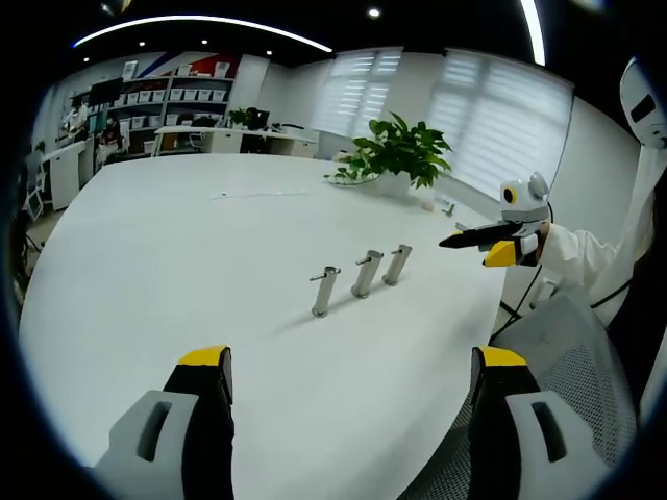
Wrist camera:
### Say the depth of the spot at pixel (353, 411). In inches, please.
~6.2 inches

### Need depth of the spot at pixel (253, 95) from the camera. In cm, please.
~389.4 centimetres

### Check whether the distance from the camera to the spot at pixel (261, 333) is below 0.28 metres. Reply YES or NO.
YES

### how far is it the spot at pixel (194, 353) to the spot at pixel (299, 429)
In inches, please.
~4.3 inches

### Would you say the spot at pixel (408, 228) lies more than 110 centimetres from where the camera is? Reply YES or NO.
NO

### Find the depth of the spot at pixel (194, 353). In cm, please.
~7.9 centimetres

